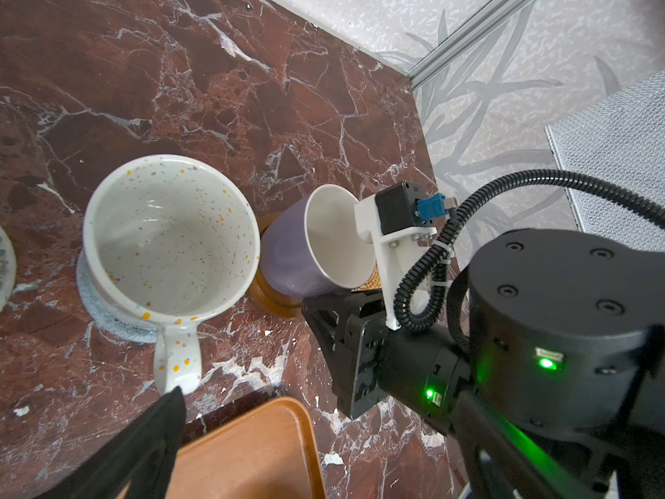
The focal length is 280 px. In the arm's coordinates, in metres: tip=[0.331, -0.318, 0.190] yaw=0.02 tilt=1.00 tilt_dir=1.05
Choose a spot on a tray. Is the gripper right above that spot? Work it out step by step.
Tray: pixel (254, 458)
Going straight down, the gripper lands at: (177, 380)
Error right in the picture: about 0.072 m
Error up in the picture: about -0.062 m
Picture right, in the arm's axes = (cos(yaw), sin(yaw)) = (cos(0.02), sin(0.02)) = (1.000, 0.020)
Picture up, in the arm's axes = (-sin(yaw), cos(yaw)) = (-0.020, 1.000)
Move = error right * picture right + error up * picture up = 0.072 * (1.000, 0.020) + (-0.062) * (-0.020, 1.000) = (0.073, -0.061) m
New position = tip + move = (0.331, -0.318) + (0.073, -0.061) = (0.404, -0.379) m
Length of the move = sqrt(0.073^2 + (-0.061)^2) = 0.095 m
Lined up (within 0.02 m)? 0.095 >= 0.02, so no
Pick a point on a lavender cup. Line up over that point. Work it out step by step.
Lavender cup: pixel (301, 255)
Going straight down, the gripper lands at: (177, 380)
Error right in the picture: about 0.055 m
Error up in the picture: about 0.085 m
Picture right, in the arm's axes = (cos(yaw), sin(yaw)) = (cos(0.02), sin(0.02)) = (1.000, 0.020)
Picture up, in the arm's axes = (-sin(yaw), cos(yaw)) = (-0.020, 1.000)
Move = error right * picture right + error up * picture up = 0.055 * (1.000, 0.020) + 0.085 * (-0.020, 1.000) = (0.053, 0.086) m
New position = tip + move = (0.331, -0.318) + (0.053, 0.086) = (0.384, -0.232) m
Length of the move = sqrt(0.053^2 + 0.086^2) = 0.101 m
Lined up already (within 0.02 m)? 0.101 >= 0.02, so no
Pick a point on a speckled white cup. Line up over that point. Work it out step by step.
Speckled white cup: pixel (171, 231)
Going straight down, the gripper lands at: (177, 380)
Error right in the picture: about -0.024 m
Error up in the picture: about 0.110 m
Picture right, in the arm's axes = (cos(yaw), sin(yaw)) = (cos(0.02), sin(0.02)) = (1.000, 0.020)
Picture up, in the arm's axes = (-sin(yaw), cos(yaw)) = (-0.020, 1.000)
Move = error right * picture right + error up * picture up = -0.024 * (1.000, 0.020) + 0.110 * (-0.020, 1.000) = (-0.026, 0.110) m
New position = tip + move = (0.331, -0.318) + (-0.026, 0.110) = (0.305, -0.208) m
Length of the move = sqrt((-0.026)^2 + 0.110^2) = 0.113 m
Lined up already (within 0.02 m)? 0.113 >= 0.02, so no
